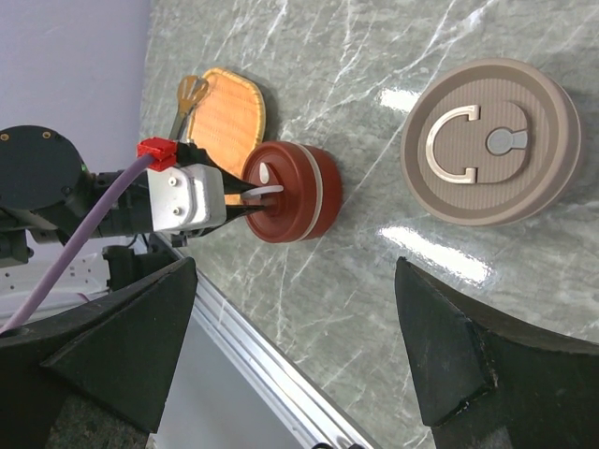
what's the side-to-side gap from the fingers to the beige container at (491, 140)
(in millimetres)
Just about 129 mm right.
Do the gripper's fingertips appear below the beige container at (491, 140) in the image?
Yes.
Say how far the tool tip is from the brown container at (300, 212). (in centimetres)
I estimate 23.7 cm.
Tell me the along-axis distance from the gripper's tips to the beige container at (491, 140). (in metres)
Approximately 0.119 m.
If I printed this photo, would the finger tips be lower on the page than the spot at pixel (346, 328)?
No.
